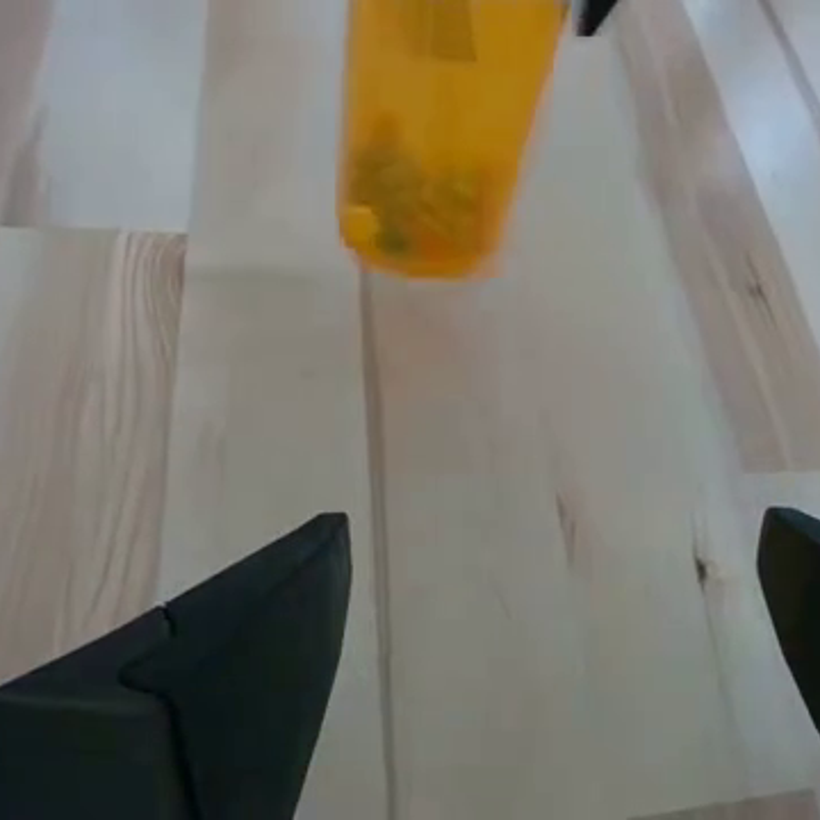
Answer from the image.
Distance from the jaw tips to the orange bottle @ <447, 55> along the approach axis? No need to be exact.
5 cm

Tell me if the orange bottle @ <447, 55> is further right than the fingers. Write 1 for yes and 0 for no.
0

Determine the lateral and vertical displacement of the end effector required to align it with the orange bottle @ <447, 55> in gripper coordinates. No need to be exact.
left by 2 cm, up by 7 cm

